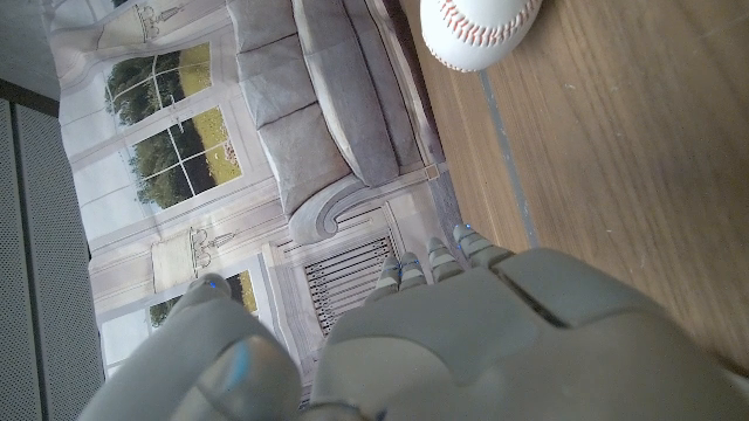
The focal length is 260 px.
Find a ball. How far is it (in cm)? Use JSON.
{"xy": [479, 29], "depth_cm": 14.5}
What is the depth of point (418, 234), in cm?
50.9
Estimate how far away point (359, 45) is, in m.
0.556
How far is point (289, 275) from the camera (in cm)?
52.6
